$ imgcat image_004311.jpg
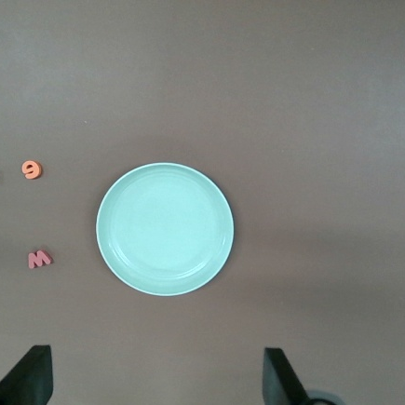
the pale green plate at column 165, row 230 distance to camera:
542 mm
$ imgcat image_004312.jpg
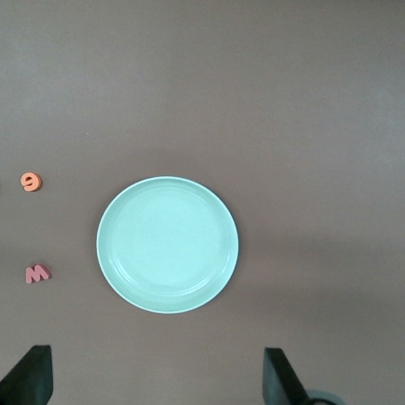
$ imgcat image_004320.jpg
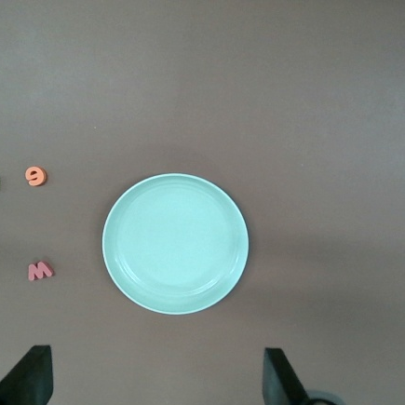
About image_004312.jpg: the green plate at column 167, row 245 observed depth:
524 mm
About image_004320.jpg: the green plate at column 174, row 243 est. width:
200 mm
